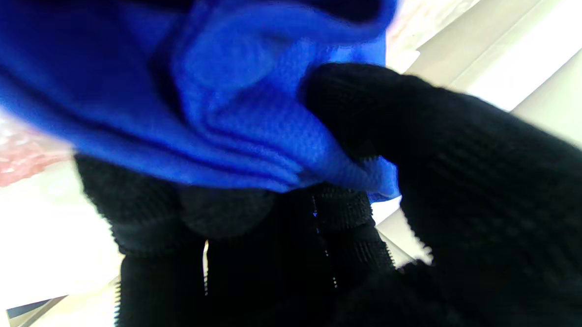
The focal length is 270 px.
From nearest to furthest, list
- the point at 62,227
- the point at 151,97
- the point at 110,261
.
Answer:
the point at 151,97 < the point at 62,227 < the point at 110,261

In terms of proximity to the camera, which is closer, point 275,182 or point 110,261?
point 275,182

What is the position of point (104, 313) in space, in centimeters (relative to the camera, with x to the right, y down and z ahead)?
(-28.0, 22.4, 40.5)

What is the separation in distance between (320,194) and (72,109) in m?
0.09

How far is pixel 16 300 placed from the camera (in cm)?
39.0

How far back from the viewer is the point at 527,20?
343 millimetres

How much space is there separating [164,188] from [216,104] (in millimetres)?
29

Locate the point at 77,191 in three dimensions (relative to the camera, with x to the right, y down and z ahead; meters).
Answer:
(-0.216, 0.028, 0.272)

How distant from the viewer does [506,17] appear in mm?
357

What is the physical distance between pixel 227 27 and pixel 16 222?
1.084 ft

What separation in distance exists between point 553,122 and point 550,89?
0.05m

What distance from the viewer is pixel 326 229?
0.11 metres

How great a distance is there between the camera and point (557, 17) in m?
0.33

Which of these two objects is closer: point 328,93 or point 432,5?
point 328,93

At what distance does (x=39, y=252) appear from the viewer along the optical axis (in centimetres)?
32.4

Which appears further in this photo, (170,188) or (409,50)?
(409,50)

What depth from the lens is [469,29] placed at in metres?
0.38

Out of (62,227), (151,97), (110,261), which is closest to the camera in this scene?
(151,97)

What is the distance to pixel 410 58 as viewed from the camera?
1.322 ft

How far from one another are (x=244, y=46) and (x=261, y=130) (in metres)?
0.02

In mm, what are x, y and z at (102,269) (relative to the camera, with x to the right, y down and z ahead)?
(-316, 179, 454)

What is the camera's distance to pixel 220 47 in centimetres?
7.1

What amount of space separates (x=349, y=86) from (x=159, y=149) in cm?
5.8
